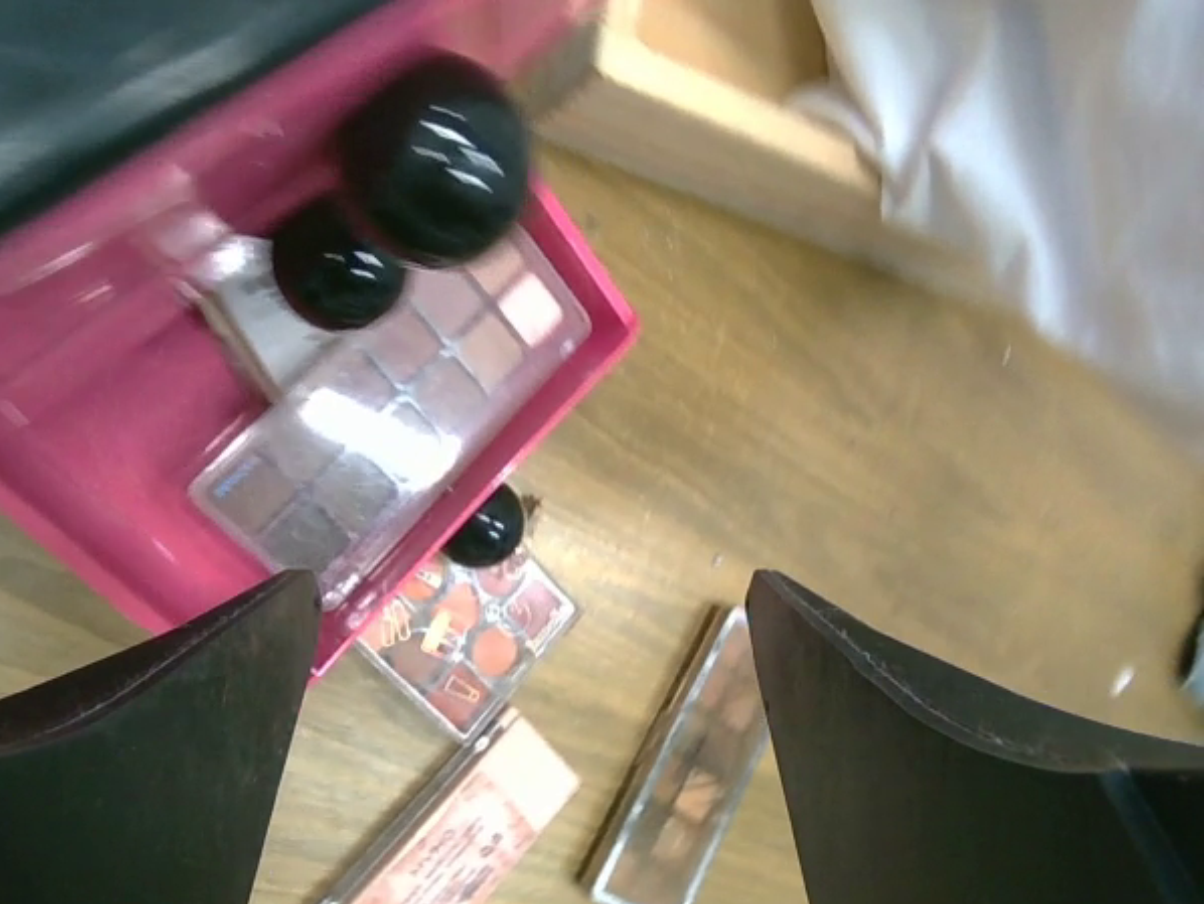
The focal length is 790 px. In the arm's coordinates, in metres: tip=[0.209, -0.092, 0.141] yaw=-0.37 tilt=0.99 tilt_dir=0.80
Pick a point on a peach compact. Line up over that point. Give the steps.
Peach compact: at (405, 900)
Where the gripper would land: (373, 558)
Error right in the image ≈ 0.018 m
Error up in the image ≈ -0.118 m
Image right, in the arm's axes = (cos(yaw), sin(yaw)) = (cos(-0.37), sin(-0.37)) = (0.932, -0.362)
Image up, in the arm's axes = (-sin(yaw), cos(yaw)) = (0.362, 0.932)
Move = error right * image right + error up * image up = 0.018 * (0.932, -0.362) + (-0.118) * (0.362, 0.932) = (-0.026, -0.116) m
New position = tip + move = (0.209, -0.092) + (-0.026, -0.116) = (0.183, -0.208) m
Length of the move = sqrt((-0.026)^2 + (-0.116)^2) = 0.119 m
Lined up already (within 0.02 m)? 0.119 >= 0.02, so no
